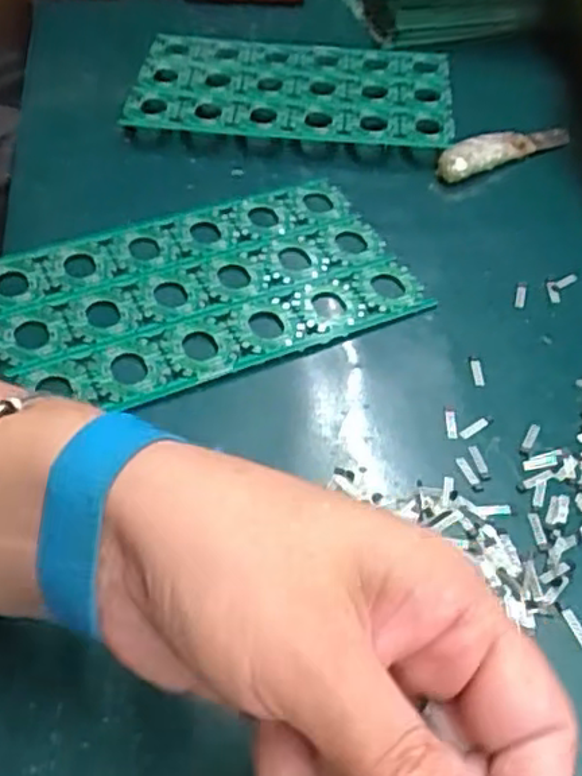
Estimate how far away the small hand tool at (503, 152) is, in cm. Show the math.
Edges: (436, 175), (567, 130)
Real span across the view ≈ 8.7 cm
Apparent span = √((567 − 436)² + (175 − 130)²) = 139 px
Focal length ≈ 790 px
Distance from the camera = focal length × real span / apparent span = 790 × 8.7 / 139 = 49.4 cm
